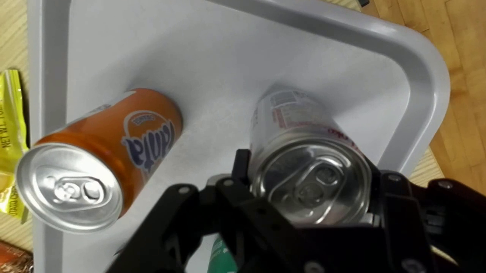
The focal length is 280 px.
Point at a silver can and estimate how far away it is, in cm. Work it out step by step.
Pixel: (309, 171)
Edge pixels: (252, 154), (365, 160)
Size in the image = √((365 − 252)² + (160 − 154)²) = 113 px
Physical size ≈ 5.4 cm
Distance = focal length × physical size / size in the image = 280 × 5.4 / 113 = 13.4 cm
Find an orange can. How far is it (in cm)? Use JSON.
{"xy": [86, 168], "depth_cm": 13.4}
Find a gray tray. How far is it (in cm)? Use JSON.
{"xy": [196, 49], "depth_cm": 21.0}
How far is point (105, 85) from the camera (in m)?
0.226
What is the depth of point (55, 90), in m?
0.222
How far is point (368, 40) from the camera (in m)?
0.191
